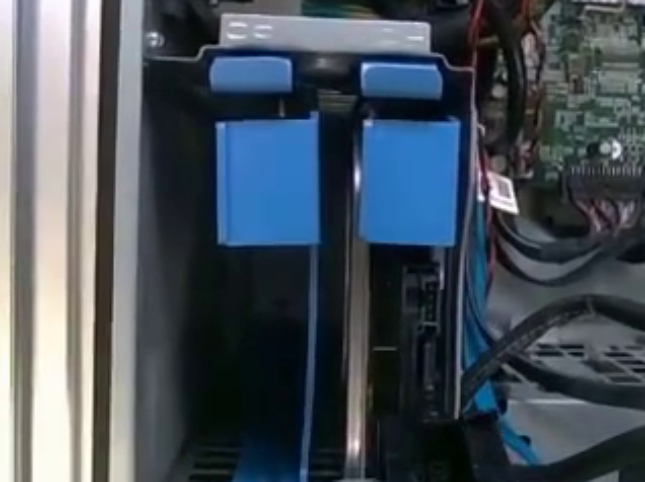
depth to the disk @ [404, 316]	17.5 cm
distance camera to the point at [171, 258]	19.8 cm
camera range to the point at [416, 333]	17.5 cm
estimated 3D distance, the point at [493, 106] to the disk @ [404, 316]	11.1 cm
